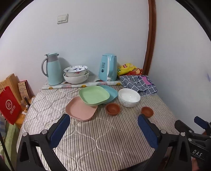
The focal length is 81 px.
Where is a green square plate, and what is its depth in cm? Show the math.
Position in the image: (94, 95)
Opposite edges: (81, 99), (107, 91)
Apparent span = sqrt((107 - 81)**2 + (99 - 91)**2) = 27 px
Physical span ~ 13.9 cm
Depth = focal length * physical span / apparent span = 81 * 13.9 / 27 = 41.7 cm
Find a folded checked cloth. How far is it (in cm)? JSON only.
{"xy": [138, 84], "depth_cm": 54.6}
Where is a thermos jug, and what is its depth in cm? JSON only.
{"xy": [53, 69], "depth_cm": 47.0}
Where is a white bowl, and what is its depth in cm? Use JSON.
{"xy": [129, 97], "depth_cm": 44.4}
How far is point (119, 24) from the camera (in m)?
0.494
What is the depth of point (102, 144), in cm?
25.0
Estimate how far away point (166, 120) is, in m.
0.336
